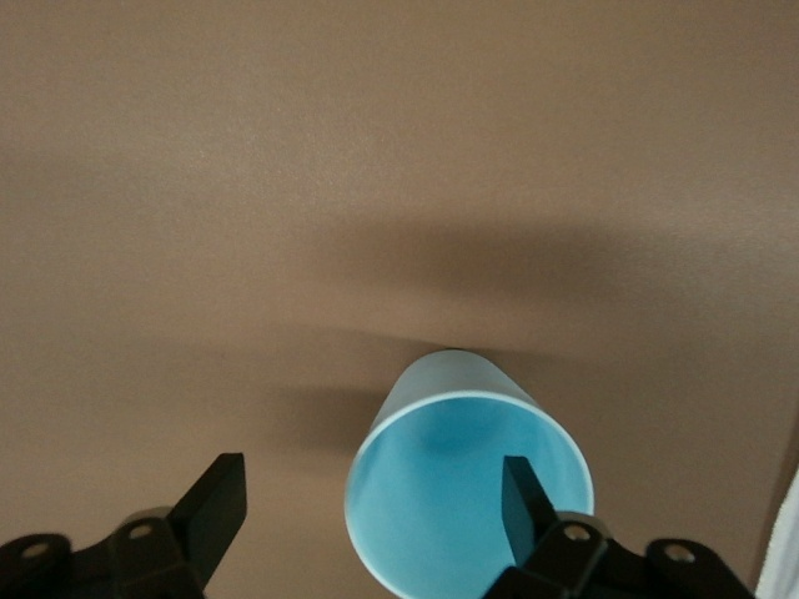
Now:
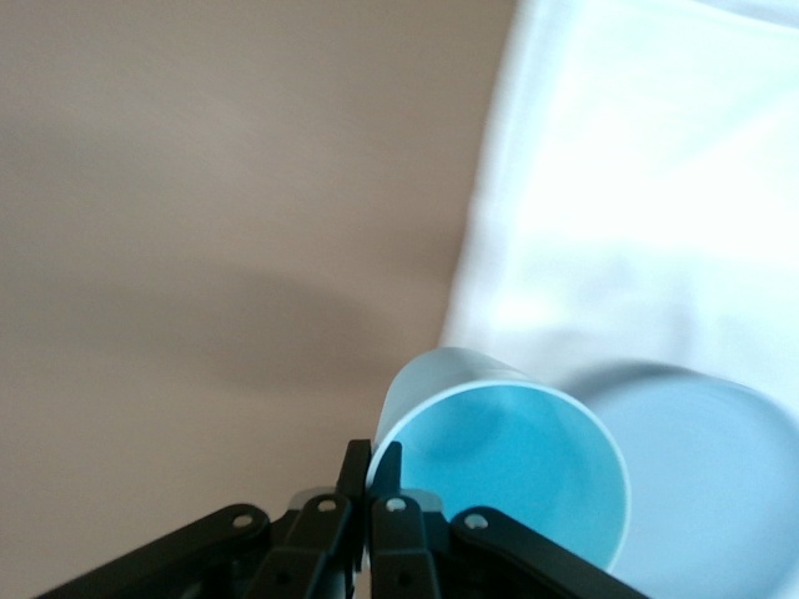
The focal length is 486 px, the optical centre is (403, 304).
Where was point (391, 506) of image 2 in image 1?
on the gripper
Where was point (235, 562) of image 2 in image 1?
on the gripper
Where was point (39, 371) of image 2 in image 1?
[271, 517]
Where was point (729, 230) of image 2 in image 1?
out of view
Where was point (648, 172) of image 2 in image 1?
out of view
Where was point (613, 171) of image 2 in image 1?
out of view
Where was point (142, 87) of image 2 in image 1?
[413, 172]
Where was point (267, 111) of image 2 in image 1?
[568, 192]
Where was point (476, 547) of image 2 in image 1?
on the gripper
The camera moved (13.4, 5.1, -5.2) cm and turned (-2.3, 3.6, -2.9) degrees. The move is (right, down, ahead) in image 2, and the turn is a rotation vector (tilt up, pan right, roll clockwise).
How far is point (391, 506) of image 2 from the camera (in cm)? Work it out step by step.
In image 1: it moves with the camera, so can't triangulate
Depth by eye ~ 11.8 cm
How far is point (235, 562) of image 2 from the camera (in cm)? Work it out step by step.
In image 1: it moves with the camera, so can't triangulate
Depth by eye ~ 10.5 cm
